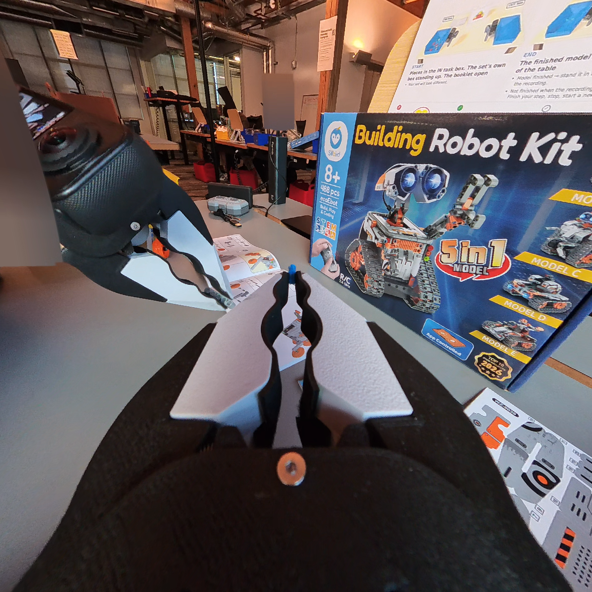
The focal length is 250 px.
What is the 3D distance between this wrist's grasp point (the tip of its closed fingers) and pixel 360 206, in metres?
0.211

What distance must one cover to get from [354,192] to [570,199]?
19.8 centimetres

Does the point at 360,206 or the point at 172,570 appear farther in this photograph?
the point at 360,206

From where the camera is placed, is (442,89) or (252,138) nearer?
(442,89)

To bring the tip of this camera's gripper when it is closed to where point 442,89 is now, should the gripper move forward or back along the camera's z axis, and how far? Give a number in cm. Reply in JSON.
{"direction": "forward", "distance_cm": 17.2}

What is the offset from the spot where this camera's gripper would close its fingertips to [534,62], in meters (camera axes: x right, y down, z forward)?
(0.255, -0.234, 0.110)

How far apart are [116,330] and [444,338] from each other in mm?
375

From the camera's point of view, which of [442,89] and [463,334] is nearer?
[463,334]

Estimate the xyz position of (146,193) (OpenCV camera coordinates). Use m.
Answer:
(-0.064, -0.043, 0.106)

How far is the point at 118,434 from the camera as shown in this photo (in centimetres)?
6.0

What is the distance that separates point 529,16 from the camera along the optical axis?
0.866 ft

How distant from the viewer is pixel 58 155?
87 millimetres

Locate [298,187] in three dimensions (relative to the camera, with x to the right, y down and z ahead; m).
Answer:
(0.030, -1.437, 3.275)

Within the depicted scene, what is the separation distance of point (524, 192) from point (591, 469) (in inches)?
8.61

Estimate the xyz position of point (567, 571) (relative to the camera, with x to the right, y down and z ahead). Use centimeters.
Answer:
(15.7, 15.9, 14.4)

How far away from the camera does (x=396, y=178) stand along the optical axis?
26.9 centimetres

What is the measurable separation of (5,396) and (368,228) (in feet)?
1.310

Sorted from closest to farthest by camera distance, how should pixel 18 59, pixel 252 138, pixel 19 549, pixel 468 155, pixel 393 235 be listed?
pixel 19 549 → pixel 468 155 → pixel 393 235 → pixel 252 138 → pixel 18 59

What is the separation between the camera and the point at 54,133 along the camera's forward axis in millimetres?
91

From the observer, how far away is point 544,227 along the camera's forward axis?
7.34 inches

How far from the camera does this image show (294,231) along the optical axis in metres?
0.619

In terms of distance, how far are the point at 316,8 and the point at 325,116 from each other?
7188 mm

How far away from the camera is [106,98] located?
75.18 inches

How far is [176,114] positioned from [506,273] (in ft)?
21.383

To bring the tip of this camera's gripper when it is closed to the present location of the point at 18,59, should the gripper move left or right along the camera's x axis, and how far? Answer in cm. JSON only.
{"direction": "left", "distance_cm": 547.0}

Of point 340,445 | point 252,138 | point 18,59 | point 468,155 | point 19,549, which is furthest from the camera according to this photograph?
point 18,59

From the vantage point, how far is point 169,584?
1.47 inches
